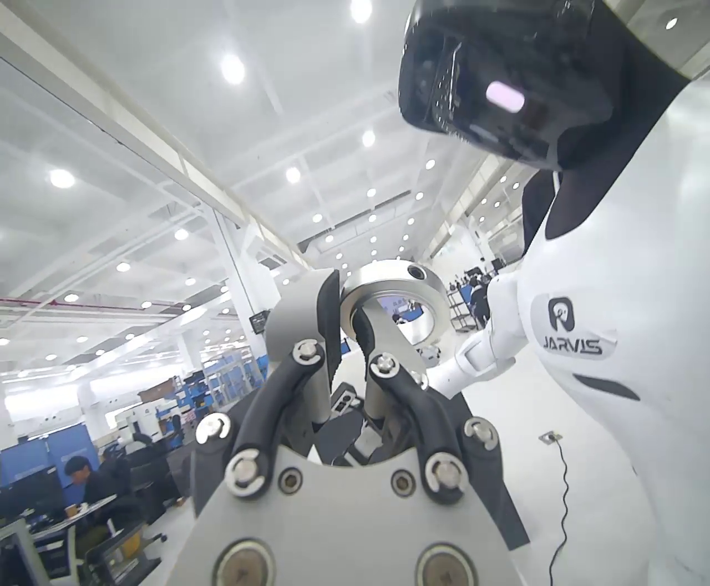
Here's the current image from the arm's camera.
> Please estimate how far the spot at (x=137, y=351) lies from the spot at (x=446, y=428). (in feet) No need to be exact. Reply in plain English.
Around 30 feet.
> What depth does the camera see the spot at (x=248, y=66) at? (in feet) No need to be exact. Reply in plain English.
I'd say 13 feet.
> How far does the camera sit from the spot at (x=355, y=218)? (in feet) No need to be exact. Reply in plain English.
Maybe 29 feet.
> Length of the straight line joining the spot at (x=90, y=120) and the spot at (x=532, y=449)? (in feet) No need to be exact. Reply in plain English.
About 20 feet, straight-line.
